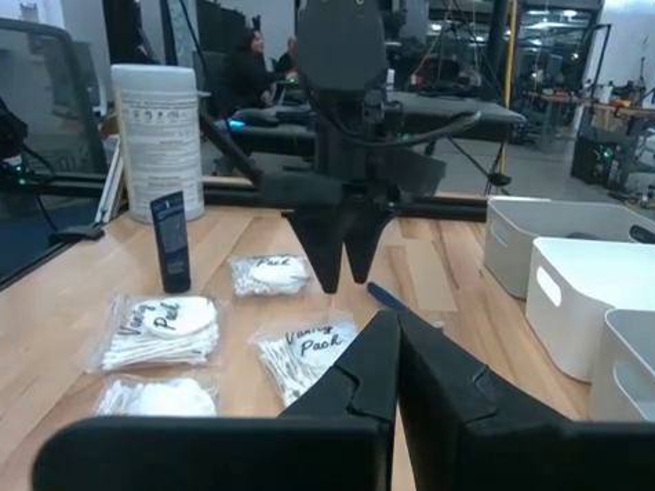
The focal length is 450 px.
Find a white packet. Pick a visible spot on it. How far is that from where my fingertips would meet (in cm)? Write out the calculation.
Where the fingertips would meet: pixel (403, 327), depth ≈ 10.9 cm
White packet: pixel (301, 349), depth ≈ 35.3 cm
Ahead = object depth - fingertip depth = 35.3 - 10.9 = 24.4 cm
Right of the fingertips ≈ -5.7 cm
Down from the fingertips ≈ 5.9 cm
Total distance = sqrt(ahead^2 + right^2 + down^2) = sqrt(24.4^2 + (-5.7)^2 + 5.9^2) = 25.7 cm
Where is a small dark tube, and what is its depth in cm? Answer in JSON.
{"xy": [166, 207], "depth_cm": 43.3}
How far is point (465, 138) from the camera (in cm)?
106.9
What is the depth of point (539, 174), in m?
4.728
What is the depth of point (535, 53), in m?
4.572
